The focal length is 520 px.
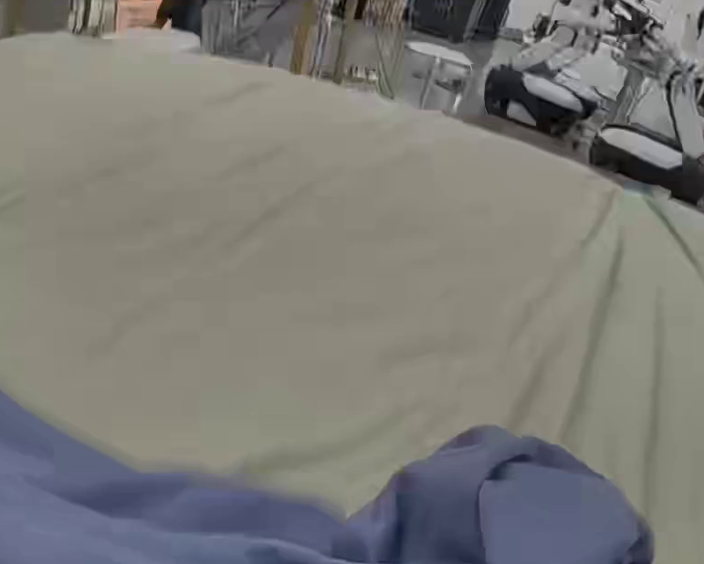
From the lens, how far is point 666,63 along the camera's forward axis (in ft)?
7.98

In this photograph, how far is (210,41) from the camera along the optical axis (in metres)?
2.66

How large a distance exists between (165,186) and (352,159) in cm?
24.7

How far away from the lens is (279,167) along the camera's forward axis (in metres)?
0.60

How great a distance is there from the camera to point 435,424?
11.83 inches

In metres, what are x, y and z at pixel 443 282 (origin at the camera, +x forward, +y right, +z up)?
(0.446, 0.078, 0.000)

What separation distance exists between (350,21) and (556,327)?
2254 mm

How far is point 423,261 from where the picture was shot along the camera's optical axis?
1.546 ft

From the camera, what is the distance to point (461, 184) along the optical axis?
2.213 ft

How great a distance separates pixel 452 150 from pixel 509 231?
0.903 feet

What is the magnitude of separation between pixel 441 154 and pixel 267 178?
0.32m

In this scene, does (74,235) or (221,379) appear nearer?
(221,379)

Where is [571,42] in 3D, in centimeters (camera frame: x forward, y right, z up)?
(321.5, 140.4, 173.9)

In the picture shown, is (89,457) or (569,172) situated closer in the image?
(89,457)

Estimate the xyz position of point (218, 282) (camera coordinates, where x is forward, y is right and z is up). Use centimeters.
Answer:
(39.0, -10.1, 0.2)

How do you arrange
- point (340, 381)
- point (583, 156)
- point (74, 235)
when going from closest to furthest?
1. point (340, 381)
2. point (74, 235)
3. point (583, 156)

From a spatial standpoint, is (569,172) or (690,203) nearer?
(569,172)

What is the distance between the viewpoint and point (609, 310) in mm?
461

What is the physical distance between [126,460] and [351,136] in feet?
1.96

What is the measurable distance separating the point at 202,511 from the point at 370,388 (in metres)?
0.15

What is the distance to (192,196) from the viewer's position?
0.50 m

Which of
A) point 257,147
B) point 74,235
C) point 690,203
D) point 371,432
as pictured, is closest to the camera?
point 371,432

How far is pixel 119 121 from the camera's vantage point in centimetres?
66.0
